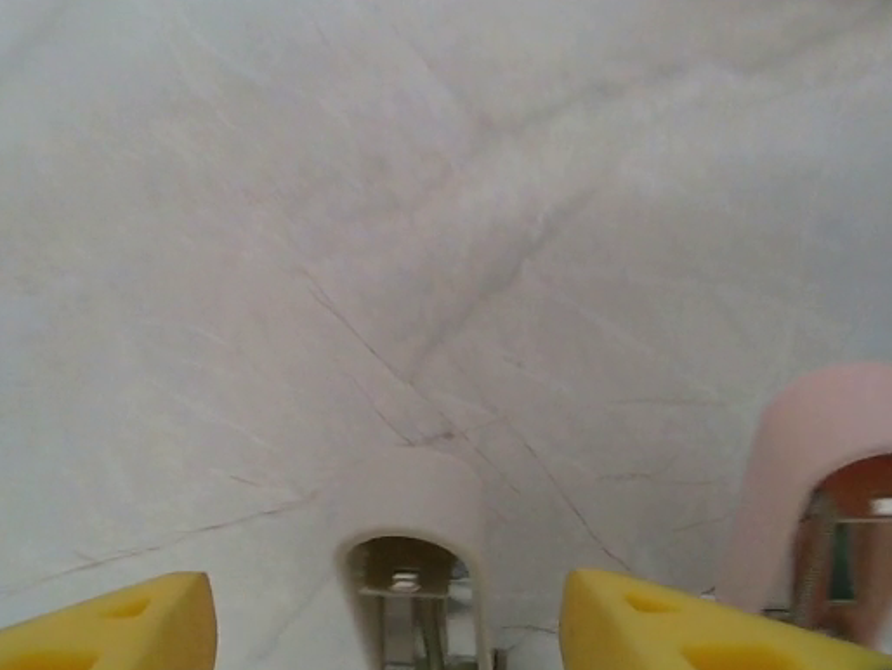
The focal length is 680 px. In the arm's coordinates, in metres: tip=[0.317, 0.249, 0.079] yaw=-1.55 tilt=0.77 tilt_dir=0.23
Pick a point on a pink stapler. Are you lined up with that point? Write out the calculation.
Pink stapler: pixel (830, 422)
Spot straight below the gripper: (392, 605)
Gap right in the picture ≈ 0.060 m
Gap up in the picture ≈ 0.023 m
Picture right, in the arm's axes = (cos(yaw), sin(yaw)) = (cos(-1.55), sin(-1.55)) = (0.021, -1.000)
Picture up, in the arm's axes = (-sin(yaw), cos(yaw)) = (1.000, 0.021)
Move = gap right · picture right + gap up · picture up = 0.060 · (0.021, -1.000) + 0.023 · (1.000, 0.021) = (0.024, -0.060) m
Target = tip + move = (0.317, 0.249) + (0.024, -0.060) = (0.341, 0.189) m
Distance to move = √(0.024² + (-0.060)²) = 0.065 m
Lined up (within 0.02 m)? 0.065 ≥ 0.02, so no
